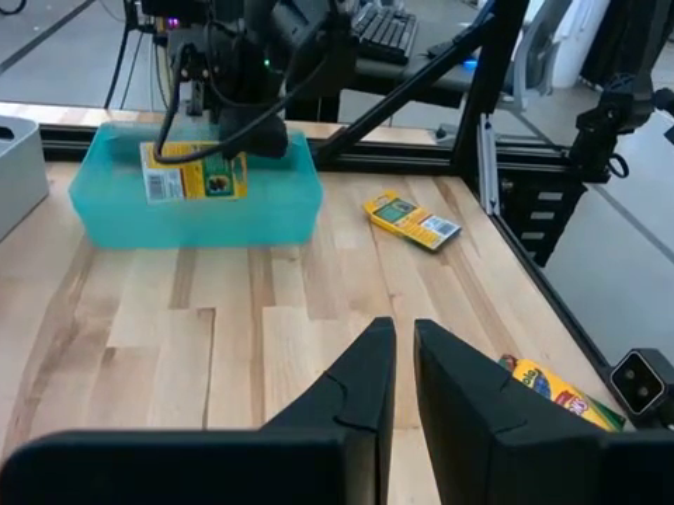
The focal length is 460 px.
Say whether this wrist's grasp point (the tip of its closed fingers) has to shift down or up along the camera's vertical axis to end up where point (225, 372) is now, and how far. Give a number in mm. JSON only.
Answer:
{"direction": "down", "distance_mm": 81}

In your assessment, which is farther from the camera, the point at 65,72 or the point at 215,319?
the point at 65,72

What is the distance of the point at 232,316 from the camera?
0.436 metres

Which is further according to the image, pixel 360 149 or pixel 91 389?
pixel 360 149

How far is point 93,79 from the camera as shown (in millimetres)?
2786

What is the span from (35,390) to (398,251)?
1.226 ft

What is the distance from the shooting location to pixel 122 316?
422mm

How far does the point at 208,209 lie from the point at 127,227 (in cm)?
8.4

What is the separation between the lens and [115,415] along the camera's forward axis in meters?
0.345

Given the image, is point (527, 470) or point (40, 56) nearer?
point (527, 470)

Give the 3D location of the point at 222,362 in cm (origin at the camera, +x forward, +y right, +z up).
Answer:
(39.4, -9.7, -9.4)

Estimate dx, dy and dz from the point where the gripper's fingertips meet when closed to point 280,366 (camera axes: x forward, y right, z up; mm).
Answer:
(287, -65, -79)

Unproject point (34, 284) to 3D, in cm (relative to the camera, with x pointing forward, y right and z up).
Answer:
(44.3, -28.5, -3.0)

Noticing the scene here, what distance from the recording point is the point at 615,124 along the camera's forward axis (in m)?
0.697

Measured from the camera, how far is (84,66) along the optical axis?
293.6 centimetres

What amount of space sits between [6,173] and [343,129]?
400 millimetres

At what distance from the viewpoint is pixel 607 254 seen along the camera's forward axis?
210.6 centimetres

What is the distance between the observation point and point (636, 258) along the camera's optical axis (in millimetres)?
2112

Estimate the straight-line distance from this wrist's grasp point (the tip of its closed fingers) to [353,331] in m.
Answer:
0.334

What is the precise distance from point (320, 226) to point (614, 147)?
1.747 feet

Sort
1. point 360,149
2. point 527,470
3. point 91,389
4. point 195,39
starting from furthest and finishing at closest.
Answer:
point 360,149 > point 195,39 > point 91,389 > point 527,470

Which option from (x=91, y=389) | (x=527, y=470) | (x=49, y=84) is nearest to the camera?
(x=527, y=470)

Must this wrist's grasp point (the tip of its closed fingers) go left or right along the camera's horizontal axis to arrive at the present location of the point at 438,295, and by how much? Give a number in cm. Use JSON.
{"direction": "right", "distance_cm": 9.5}

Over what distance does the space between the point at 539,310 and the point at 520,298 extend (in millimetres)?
25

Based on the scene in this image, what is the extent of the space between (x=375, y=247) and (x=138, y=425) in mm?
315

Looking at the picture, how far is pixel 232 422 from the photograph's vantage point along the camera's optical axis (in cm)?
35.0

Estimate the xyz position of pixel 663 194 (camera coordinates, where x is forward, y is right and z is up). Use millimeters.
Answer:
(2703, 2039, 365)
